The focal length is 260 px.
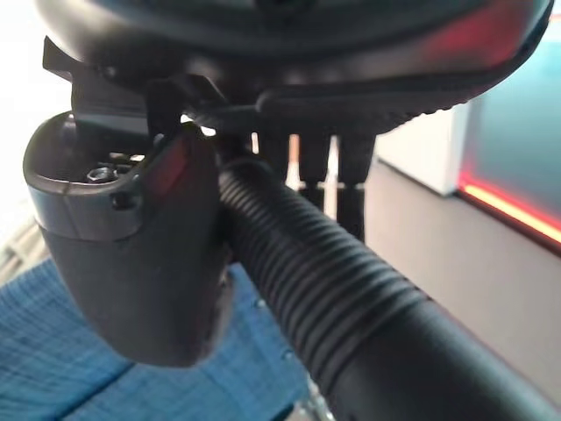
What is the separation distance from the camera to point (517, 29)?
0.047 meters

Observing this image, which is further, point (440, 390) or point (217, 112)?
point (217, 112)

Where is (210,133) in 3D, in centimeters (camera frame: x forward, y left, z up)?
(8.1, 2.1, 2.6)

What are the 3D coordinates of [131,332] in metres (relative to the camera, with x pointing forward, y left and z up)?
(0.070, 0.039, -0.030)

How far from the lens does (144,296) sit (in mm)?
64

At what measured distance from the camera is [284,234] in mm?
64

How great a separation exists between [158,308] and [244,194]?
1.46 inches

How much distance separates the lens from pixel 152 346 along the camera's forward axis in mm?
73

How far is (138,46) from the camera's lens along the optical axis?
0.153 feet

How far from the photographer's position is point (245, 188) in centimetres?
7.6

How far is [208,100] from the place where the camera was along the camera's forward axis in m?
0.063

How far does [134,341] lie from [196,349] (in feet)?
0.057

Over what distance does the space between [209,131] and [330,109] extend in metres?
0.038

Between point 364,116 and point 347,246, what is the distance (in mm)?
34

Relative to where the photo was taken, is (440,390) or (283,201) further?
(283,201)

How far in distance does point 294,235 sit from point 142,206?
3.3 cm

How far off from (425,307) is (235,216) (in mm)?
50

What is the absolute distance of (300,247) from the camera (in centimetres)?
6.0

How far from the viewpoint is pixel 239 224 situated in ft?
0.238

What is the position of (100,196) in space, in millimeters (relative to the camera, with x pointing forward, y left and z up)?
(50, 34, 4)
